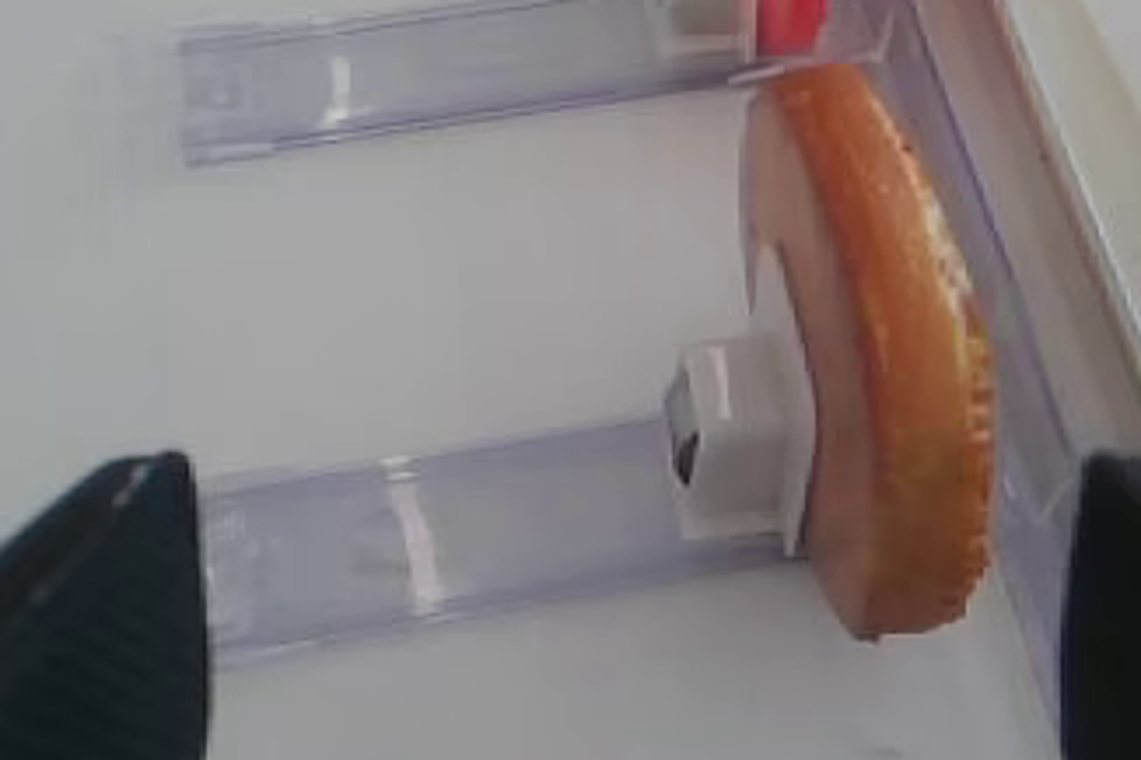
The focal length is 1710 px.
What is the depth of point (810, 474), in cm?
28.7
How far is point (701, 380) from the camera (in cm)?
30.0
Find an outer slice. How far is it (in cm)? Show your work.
Position in the image: (838, 201)
Endpoints: (829, 69), (930, 627)
Apparent span = sqrt((930 - 829)**2 + (627 - 69)**2) = 567 px
Real span ~ 8.9 cm
Depth = focal length * real span / apparent span = 1710 * 8.9 / 567 = 26.8 cm
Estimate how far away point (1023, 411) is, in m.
0.34
